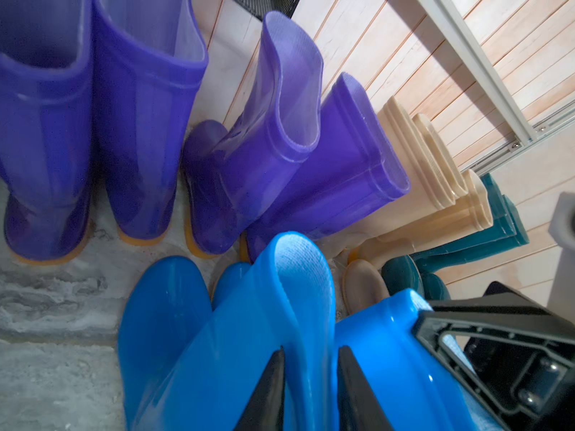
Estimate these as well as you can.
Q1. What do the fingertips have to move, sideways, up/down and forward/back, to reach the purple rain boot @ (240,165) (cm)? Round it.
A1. left by 6, then up by 4, then forward by 14

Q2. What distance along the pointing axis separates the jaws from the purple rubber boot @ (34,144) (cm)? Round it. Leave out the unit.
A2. 5

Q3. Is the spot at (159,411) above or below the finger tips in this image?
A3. below

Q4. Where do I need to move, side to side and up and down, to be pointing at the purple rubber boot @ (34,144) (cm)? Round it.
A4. left by 12, then up by 7

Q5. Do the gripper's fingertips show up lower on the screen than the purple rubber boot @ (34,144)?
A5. yes

